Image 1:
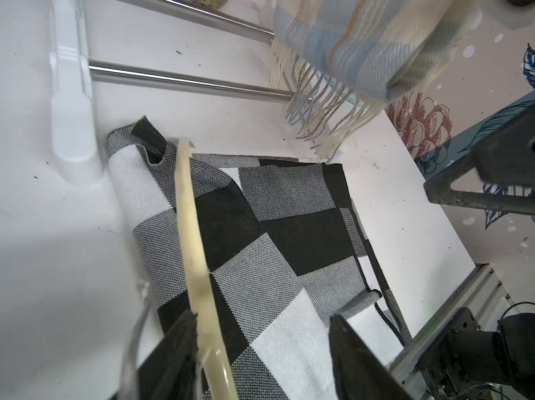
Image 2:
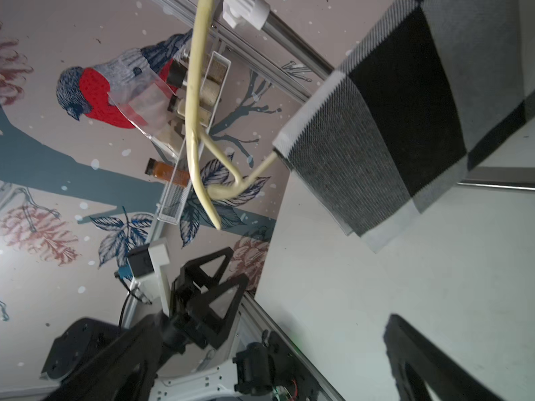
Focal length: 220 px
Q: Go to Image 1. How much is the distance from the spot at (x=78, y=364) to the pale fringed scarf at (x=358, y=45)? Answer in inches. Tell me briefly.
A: Straight-line distance, the spot at (x=78, y=364) to the pale fringed scarf at (x=358, y=45): 14.5 inches.
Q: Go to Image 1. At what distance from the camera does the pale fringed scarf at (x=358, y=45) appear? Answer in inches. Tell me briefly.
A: In camera coordinates, the pale fringed scarf at (x=358, y=45) has a depth of 9.2 inches.
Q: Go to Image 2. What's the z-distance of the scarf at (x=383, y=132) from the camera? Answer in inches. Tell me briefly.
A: The camera sees the scarf at (x=383, y=132) at a depth of 8.3 inches.
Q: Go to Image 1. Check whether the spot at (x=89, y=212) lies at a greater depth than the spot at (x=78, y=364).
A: Yes
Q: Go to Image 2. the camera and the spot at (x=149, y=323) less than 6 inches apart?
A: Yes
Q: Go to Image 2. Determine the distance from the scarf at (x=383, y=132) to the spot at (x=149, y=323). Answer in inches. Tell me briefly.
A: The distance separating the scarf at (x=383, y=132) and the spot at (x=149, y=323) is roughly 8.9 inches.
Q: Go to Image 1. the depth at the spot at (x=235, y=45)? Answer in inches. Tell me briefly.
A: In camera coordinates, the spot at (x=235, y=45) has a depth of 17.1 inches.
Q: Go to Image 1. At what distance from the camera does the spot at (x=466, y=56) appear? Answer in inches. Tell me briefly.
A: The camera is separated from the spot at (x=466, y=56) by 21.5 inches.
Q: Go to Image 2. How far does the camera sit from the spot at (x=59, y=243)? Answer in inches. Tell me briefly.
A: The distance from the camera to the spot at (x=59, y=243) is 22.5 inches.
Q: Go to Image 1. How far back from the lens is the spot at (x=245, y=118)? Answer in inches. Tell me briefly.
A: The spot at (x=245, y=118) sits 14.5 inches from the camera.
